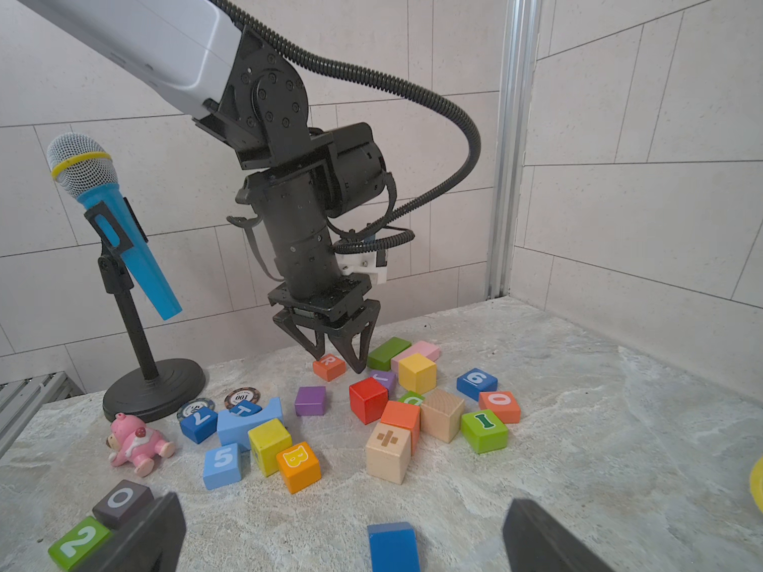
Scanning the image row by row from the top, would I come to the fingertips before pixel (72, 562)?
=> Yes.
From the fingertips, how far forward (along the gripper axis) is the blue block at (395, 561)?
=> 7.0 cm.
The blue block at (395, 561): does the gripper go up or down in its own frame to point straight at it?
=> Down.
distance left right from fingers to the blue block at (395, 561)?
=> 3.4 cm to the right.
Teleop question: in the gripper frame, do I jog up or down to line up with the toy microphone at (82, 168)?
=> Up.
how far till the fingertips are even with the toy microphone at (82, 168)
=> 28.1 cm.
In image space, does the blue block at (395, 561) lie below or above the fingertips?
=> Below.
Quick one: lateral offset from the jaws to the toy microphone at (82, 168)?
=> 24.6 cm to the left.
